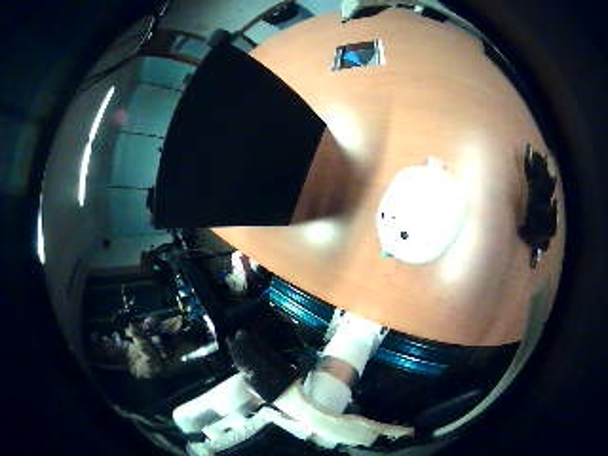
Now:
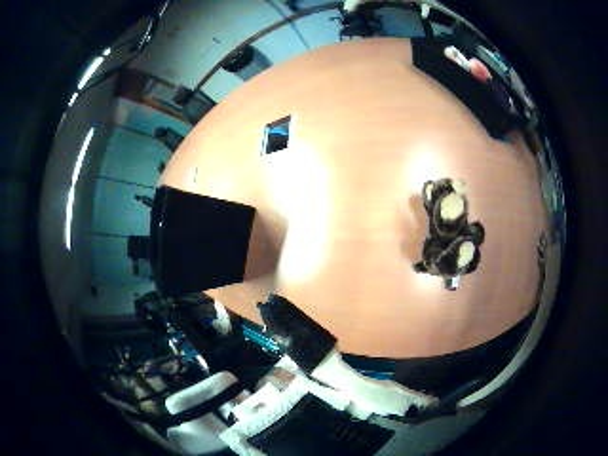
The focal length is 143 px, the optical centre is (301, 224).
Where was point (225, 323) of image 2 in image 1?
[240, 280]
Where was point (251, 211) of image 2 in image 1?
[320, 128]
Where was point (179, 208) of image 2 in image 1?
[227, 68]
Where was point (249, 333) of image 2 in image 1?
[278, 297]
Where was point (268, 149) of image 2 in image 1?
[341, 66]
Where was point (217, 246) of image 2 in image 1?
[268, 154]
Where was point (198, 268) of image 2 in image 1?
[231, 184]
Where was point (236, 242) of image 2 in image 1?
[293, 160]
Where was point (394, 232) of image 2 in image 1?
[503, 184]
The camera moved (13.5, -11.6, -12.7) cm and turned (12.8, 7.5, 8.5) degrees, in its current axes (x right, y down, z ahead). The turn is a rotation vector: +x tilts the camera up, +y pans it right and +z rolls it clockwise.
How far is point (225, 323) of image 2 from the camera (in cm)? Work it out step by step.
Same point in image 1: (240, 280)
Lens distortion: too large to triangulate
Depth by eye: about 110.9 cm
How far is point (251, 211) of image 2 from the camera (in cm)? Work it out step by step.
Same point in image 1: (320, 128)
Lens distortion: too large to triangulate
Depth by eye: about 45.4 cm
